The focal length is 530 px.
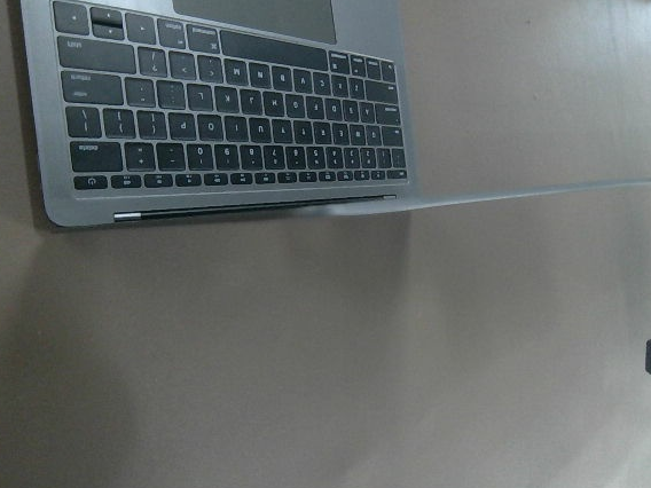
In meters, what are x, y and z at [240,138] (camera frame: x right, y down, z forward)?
(-0.056, -0.070, 0.352)

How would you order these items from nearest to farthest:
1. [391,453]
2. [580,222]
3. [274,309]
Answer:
[274,309] < [391,453] < [580,222]

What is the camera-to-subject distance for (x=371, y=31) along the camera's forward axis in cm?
44.7

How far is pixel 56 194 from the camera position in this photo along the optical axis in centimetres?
27.6

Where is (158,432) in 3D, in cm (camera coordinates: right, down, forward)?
(-9.7, 11.0, 31.3)

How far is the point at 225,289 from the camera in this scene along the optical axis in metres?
0.348

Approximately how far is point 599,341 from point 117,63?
2.306 feet

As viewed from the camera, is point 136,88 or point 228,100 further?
point 228,100

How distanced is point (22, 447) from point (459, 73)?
487 millimetres

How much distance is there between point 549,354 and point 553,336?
0.024 meters

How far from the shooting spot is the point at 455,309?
51.6 cm

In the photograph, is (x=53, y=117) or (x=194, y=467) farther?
(x=194, y=467)

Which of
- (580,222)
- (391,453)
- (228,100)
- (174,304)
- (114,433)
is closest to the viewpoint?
(114,433)

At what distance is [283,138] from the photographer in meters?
0.376

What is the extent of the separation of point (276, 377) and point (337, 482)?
10.2cm

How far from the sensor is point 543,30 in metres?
0.683

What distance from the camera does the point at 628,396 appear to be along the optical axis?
0.792m

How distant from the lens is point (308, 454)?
0.385m

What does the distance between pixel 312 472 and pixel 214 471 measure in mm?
82

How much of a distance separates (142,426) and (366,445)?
7.42 inches

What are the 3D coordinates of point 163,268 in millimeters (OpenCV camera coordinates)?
(-97, 15, 321)

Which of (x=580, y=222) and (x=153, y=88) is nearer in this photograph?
(x=153, y=88)

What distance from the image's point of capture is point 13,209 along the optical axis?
270mm
